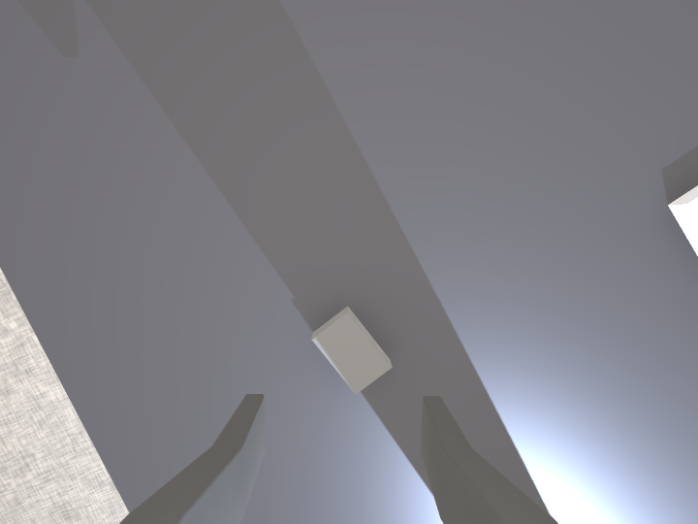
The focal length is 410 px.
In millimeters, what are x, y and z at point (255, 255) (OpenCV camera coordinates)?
(-54, -4, 235)

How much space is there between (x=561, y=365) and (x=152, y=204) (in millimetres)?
257

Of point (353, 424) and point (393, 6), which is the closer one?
point (393, 6)

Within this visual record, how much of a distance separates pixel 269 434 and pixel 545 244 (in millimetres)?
198

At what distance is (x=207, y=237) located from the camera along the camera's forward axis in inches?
9.20

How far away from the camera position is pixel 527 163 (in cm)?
23.1

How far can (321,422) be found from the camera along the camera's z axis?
0.25 metres

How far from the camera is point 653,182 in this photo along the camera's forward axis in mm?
233

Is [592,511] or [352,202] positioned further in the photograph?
[592,511]

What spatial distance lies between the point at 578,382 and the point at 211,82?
0.898 feet

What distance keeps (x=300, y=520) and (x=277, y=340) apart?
0.12 m

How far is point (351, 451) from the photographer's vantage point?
0.25 metres

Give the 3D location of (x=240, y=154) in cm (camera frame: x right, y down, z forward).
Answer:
(-6.1, -6.0, 22.9)

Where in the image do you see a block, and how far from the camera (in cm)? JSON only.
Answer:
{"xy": [351, 350], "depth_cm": 22.7}

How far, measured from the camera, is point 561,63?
8.86 inches

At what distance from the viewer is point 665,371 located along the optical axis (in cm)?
24.5

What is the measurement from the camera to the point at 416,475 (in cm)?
25.1

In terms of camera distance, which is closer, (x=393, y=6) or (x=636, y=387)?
(x=393, y=6)
